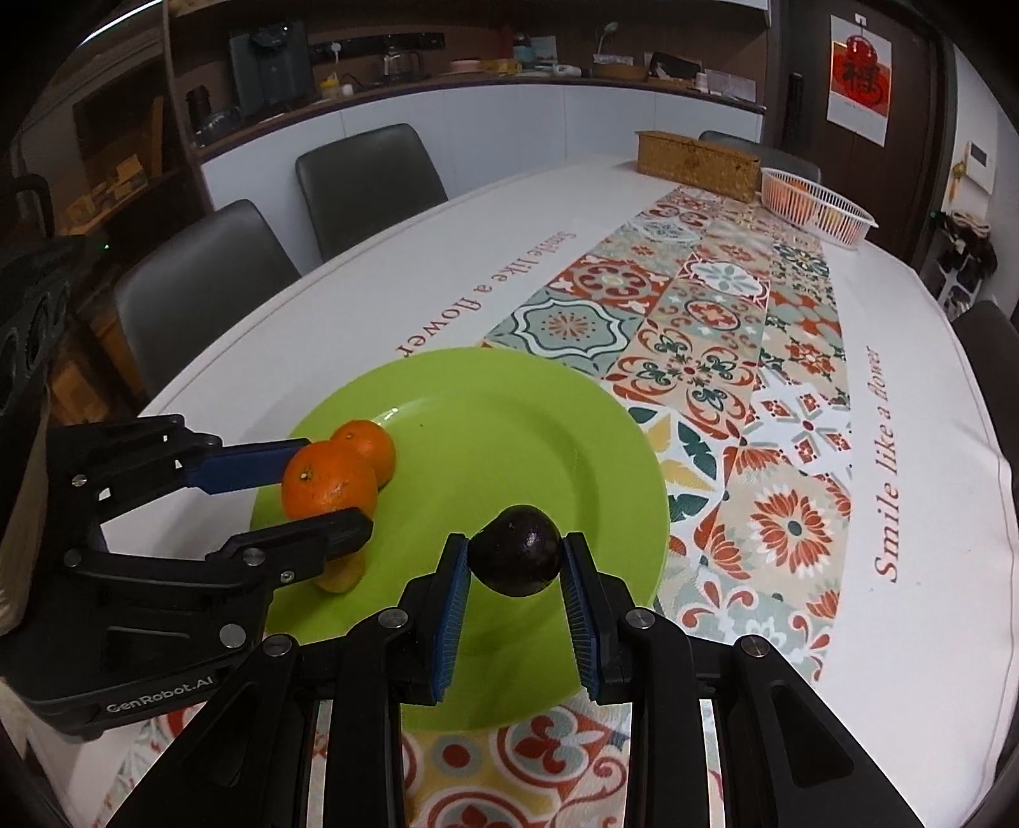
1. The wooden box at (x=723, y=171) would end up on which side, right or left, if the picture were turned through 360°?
right
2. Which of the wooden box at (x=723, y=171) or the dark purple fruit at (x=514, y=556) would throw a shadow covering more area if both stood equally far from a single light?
the wooden box
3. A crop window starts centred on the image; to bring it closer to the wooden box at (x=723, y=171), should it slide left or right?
right
